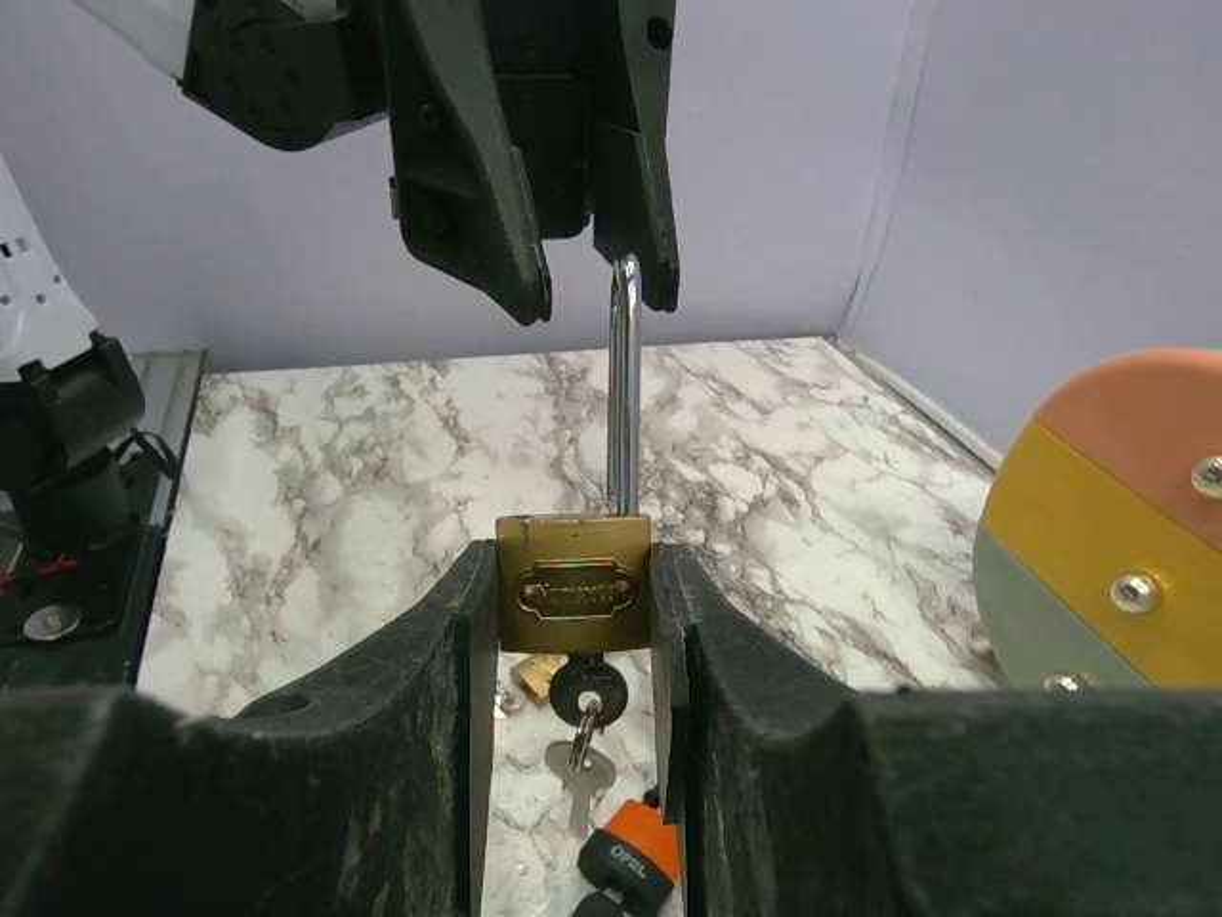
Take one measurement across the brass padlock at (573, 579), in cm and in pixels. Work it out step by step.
Actual span ≈ 2.5 cm
Edge pixels: (573, 516), (573, 652)
Span in pixels = 652 − 516 = 136 px
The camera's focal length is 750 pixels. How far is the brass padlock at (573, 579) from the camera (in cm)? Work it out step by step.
Depth = focal length × actual span / span in pixels = 750 × 2.5 / 136 = 13.8 cm
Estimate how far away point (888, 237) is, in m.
0.88
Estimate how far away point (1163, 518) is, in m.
0.37
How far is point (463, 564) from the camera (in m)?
0.13
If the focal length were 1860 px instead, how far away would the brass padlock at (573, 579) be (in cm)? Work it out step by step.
Depth = focal length × actual span / span in pixels = 1860 × 2.5 / 136 = 34.2 cm
